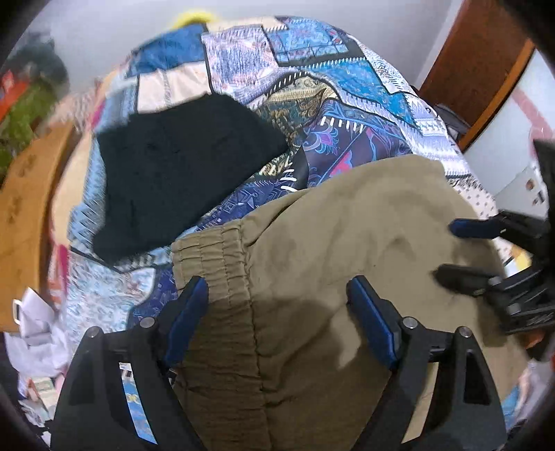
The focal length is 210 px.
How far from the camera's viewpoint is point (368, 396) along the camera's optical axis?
0.220 feet

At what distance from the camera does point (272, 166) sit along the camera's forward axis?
0.221 m

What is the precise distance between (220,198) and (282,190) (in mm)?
86

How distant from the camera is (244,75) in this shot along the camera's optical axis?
36.6 centimetres

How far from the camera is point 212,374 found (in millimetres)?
85

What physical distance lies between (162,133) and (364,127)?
0.283 metres

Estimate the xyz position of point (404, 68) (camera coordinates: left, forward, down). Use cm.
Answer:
(-122.8, 139.1, -151.5)

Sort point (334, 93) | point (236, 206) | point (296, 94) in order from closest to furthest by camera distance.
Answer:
point (236, 206) < point (334, 93) < point (296, 94)

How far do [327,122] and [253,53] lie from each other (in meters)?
0.387

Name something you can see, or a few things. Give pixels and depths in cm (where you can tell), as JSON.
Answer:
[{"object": "brown door", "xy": [486, 62]}, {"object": "folded black garment", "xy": [180, 166], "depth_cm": 24.7}, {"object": "patchwork bedspread", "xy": [347, 103], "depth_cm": 22.4}]

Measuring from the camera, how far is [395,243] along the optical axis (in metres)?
0.123

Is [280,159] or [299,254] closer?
[299,254]

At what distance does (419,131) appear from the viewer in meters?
0.351

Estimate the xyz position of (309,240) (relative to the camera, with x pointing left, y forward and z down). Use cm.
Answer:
(-1.7, 11.5, 0.9)

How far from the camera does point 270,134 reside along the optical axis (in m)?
0.241

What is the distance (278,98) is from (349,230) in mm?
261

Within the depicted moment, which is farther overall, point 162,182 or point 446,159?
point 446,159

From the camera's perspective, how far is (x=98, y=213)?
0.654ft
